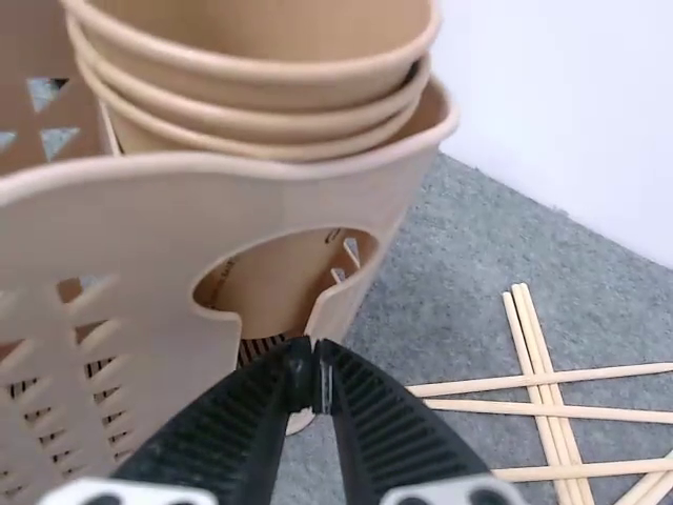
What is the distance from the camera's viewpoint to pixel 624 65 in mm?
323

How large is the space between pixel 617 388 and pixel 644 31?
0.228 meters

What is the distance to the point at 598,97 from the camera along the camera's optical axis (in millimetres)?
342

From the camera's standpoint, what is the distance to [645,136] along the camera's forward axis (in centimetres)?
34.3

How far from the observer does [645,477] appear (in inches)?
9.96

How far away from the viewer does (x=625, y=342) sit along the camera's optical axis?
0.323 metres

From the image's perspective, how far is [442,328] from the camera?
0.293m

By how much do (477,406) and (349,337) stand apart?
78 mm

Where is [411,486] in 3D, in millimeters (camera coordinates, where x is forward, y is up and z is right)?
(80, -39, 13)

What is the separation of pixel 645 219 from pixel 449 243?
165mm

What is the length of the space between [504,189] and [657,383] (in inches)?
7.19

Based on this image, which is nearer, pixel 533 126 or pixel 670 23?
pixel 670 23

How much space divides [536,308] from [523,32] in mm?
195

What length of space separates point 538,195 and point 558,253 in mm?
60

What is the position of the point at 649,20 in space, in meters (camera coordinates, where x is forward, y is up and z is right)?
(0.301, 0.146, 0.201)

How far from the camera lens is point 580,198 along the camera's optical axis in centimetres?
39.1

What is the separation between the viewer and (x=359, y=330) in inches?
10.88

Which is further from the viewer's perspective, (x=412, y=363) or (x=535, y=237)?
(x=535, y=237)

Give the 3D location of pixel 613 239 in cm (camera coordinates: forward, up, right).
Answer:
(40.0, 0.9, 23.3)

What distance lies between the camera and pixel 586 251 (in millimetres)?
379
